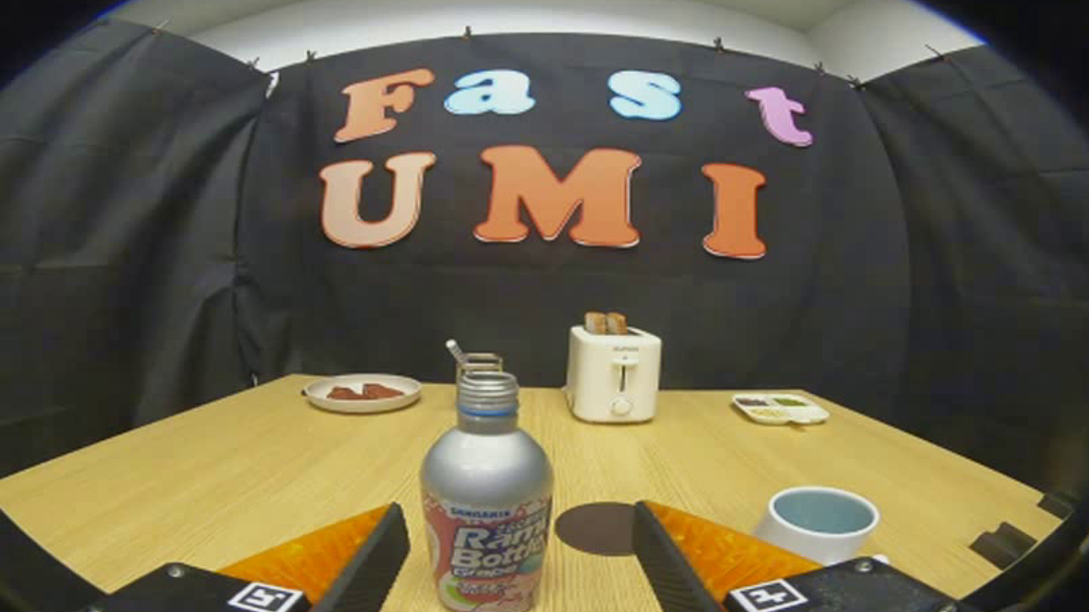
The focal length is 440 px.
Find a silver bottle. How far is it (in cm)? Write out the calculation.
Pixel: (486, 513)
Edges: (420, 478), (553, 487)
Size in pixels = √((553 - 420)² + (487 - 478)²) = 133 px
True size ≈ 6.1 cm
Depth = focal length · true size / size in pixels = 440 · 6.1 / 133 = 20.2 cm
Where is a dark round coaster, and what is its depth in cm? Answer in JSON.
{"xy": [595, 528], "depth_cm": 32.2}
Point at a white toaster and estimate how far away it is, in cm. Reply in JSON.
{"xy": [614, 371], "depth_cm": 59.3}
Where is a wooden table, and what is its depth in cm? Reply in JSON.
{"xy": [200, 481], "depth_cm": 35.1}
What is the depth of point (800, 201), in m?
0.728
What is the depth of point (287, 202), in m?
0.881
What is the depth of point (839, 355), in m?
0.767
